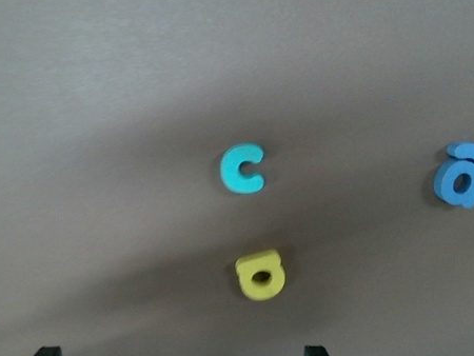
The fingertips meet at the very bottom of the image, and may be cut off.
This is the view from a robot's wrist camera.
Tell me the sideways offset of the dark blue rounded letter at (462, 175) relative to the end effector. I need it in centimeters. Use signs: + is right.
=> +14.6
I want to point straight at the dark blue rounded letter at (462, 175). In my camera view, up or down?
=> up
If the end effector travels 3 centimeters straight along where it's pointed, does it stop short of the dark blue rounded letter at (462, 175)? Yes or no?
=> yes
